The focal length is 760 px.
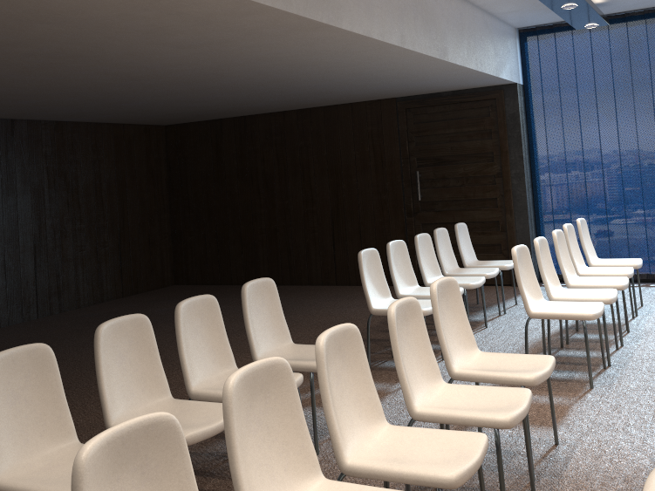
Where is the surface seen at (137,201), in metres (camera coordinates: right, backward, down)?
(-2.77, -11.13, -0.65)

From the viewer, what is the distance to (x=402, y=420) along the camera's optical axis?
15.6ft

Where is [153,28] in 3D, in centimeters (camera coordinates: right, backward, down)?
(-106, -451, -132)

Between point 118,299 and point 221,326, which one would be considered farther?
point 118,299

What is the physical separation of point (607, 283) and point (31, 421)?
4.63 metres

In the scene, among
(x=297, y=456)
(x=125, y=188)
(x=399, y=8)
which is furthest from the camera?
(x=125, y=188)

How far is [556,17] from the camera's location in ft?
28.5

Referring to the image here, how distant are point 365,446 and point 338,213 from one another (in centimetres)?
753

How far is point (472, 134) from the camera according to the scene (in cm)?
952

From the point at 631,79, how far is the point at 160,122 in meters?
6.45

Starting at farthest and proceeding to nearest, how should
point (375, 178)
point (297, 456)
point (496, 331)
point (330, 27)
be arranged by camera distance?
1. point (375, 178)
2. point (496, 331)
3. point (330, 27)
4. point (297, 456)

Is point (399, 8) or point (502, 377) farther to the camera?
point (399, 8)

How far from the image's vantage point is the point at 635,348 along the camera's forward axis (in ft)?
20.0

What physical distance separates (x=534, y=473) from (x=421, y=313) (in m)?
0.90

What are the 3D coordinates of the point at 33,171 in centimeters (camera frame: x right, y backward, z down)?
(-367, -945, -92)

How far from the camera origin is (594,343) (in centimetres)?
635

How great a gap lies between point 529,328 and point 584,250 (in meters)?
1.02

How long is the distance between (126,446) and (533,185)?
26.6 ft

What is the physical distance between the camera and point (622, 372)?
545cm

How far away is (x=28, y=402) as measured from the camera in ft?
10.2

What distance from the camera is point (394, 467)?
275 centimetres

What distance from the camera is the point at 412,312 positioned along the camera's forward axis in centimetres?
366

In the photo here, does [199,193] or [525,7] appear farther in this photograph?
[199,193]
